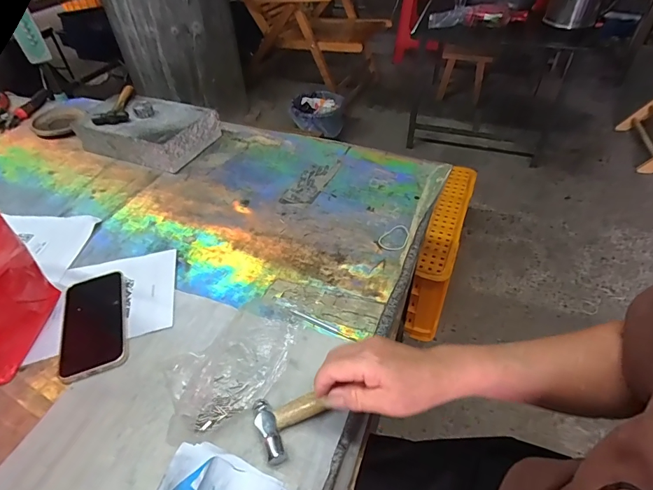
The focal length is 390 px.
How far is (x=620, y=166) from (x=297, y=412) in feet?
4.81

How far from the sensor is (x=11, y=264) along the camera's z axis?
46.2 cm

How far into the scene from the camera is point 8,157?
74.5 centimetres

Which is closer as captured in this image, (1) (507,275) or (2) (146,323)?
(2) (146,323)

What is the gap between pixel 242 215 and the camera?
62.1 centimetres

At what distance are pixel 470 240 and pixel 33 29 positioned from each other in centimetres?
141.6

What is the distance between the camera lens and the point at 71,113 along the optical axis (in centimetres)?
83.2

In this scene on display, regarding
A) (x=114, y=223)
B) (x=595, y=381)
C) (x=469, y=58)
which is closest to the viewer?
(x=595, y=381)

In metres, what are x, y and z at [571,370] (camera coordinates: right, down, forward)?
(0.206, 0.106, 0.328)

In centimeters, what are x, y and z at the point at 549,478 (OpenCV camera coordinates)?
(20.3, 21.3, 35.5)

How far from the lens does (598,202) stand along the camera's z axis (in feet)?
4.23

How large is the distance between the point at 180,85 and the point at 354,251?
1.32 m

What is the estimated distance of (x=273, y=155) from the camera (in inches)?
29.43

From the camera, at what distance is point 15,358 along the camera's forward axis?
1.450ft

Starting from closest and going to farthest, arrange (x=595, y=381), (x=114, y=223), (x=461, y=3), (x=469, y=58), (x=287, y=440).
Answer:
(x=595, y=381) → (x=287, y=440) → (x=114, y=223) → (x=461, y=3) → (x=469, y=58)

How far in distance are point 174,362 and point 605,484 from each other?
0.40 m

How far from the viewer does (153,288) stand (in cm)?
52.0

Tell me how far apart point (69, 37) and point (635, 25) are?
8.055 feet

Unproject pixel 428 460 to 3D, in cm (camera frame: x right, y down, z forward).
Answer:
(11.6, 24.5, 44.4)

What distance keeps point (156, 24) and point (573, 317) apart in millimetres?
1598

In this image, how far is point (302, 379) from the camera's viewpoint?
42.7 cm

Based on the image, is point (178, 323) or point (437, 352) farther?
point (178, 323)
